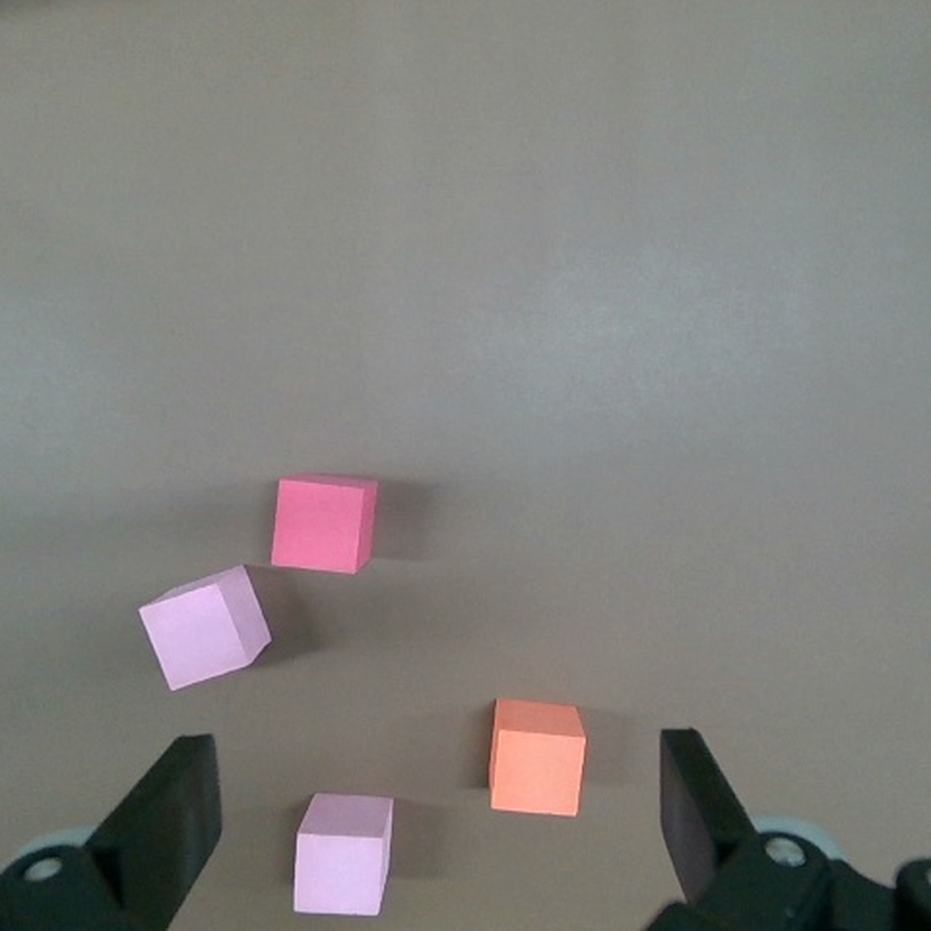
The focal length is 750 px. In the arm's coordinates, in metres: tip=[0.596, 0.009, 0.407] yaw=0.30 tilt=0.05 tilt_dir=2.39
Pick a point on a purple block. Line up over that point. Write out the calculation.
Purple block: pixel (346, 829)
Spot straight below the gripper: (486, 508)
Offset right in the image ≈ -0.104 m
Offset up in the image ≈ -0.229 m
Image right, in the arm's axes = (cos(yaw), sin(yaw)) = (cos(0.30), sin(0.30)) = (0.955, 0.296)
Image up, in the arm's axes = (-sin(yaw), cos(yaw)) = (-0.296, 0.955)
Move = offset right · image right + offset up · image up = -0.104 · (0.955, 0.296) + (-0.229) · (-0.296, 0.955) = (-0.032, -0.249) m
Target = tip + move = (0.596, 0.009) + (-0.032, -0.249) = (0.564, -0.240) m
Length of the move = √((-0.032)² + (-0.249)²) = 0.251 m
Lined up to begin with (within 0.02 m)? 0.251 ≥ 0.02, so no
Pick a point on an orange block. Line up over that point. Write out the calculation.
Orange block: pixel (536, 738)
Spot straight below the gripper: (486, 508)
Offset right in the image ≈ 0.035 m
Offset up in the image ≈ -0.157 m
Image right, in the arm's axes = (cos(yaw), sin(yaw)) = (cos(0.30), sin(0.30)) = (0.955, 0.296)
Image up, in the arm's axes = (-sin(yaw), cos(yaw)) = (-0.296, 0.955)
Move = offset right · image right + offset up · image up = 0.035 · (0.955, 0.296) + (-0.157) · (-0.296, 0.955) = (0.080, -0.140) m
Target = tip + move = (0.596, 0.009) + (0.080, -0.140) = (0.676, -0.131) m
Length of the move = √(0.080² + (-0.140)²) = 0.161 m
Lined up to begin with (within 0.02 m)? 0.161 ≥ 0.02, so no
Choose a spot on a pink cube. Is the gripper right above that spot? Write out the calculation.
Pink cube: pixel (208, 631)
Spot straight below the gripper: (486, 508)
Offset right in the image ≈ -0.192 m
Offset up in the image ≈ -0.077 m
Image right, in the arm's axes = (cos(yaw), sin(yaw)) = (cos(0.30), sin(0.30)) = (0.955, 0.296)
Image up, in the arm's axes = (-sin(yaw), cos(yaw)) = (-0.296, 0.955)
Move = offset right · image right + offset up · image up = -0.192 · (0.955, 0.296) + (-0.077) · (-0.296, 0.955) = (-0.161, -0.130) m
Target = tip + move = (0.596, 0.009) + (-0.161, -0.130) = (0.435, -0.121) m
Length of the move = √((-0.161)² + (-0.130)²) = 0.207 m
Lined up (within 0.02 m)? 0.207 ≥ 0.02, so no
